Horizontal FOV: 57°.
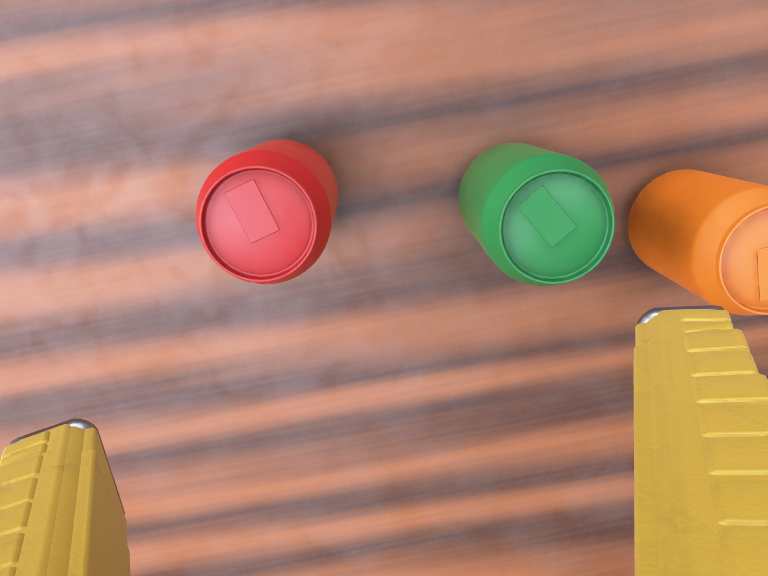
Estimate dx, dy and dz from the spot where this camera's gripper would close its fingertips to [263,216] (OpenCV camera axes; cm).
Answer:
(-4.8, -6.1, 13.6)

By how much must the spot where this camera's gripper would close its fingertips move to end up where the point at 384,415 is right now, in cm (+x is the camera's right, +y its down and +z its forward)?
(0.3, 4.9, 27.8)

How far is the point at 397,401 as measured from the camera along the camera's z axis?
0.442m

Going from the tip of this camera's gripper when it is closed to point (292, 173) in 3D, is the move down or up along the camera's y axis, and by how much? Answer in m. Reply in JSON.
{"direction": "up", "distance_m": 0.079}

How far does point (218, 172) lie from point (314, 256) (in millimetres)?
54

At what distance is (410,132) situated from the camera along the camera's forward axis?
400 millimetres

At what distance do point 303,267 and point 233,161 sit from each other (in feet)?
0.178

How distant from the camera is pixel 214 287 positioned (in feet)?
1.378

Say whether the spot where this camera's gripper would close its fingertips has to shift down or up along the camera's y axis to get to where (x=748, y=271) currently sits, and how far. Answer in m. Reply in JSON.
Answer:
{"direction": "up", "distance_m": 0.038}

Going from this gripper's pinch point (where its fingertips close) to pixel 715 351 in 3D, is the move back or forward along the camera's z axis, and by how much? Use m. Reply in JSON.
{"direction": "back", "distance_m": 0.036}

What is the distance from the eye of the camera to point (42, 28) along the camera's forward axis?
0.381m

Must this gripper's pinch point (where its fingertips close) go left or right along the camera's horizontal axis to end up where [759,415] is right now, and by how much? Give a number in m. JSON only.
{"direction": "right", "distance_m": 0.057}

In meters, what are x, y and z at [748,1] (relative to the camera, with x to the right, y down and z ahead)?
(0.197, -0.155, 0.386)

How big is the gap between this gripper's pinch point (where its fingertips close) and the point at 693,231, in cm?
22.3

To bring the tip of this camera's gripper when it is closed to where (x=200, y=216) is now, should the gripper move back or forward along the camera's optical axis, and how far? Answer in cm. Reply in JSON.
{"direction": "forward", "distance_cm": 13.3}

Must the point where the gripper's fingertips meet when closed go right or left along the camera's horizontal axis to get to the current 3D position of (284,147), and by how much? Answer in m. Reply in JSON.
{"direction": "left", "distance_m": 0.044}

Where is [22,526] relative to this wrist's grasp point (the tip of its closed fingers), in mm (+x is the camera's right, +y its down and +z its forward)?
(-56, 8, -50)

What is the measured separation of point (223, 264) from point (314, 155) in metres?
0.090

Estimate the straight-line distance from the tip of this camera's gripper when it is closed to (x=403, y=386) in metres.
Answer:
0.275

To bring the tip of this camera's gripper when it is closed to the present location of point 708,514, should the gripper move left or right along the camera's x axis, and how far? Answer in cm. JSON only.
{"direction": "right", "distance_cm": 4.1}
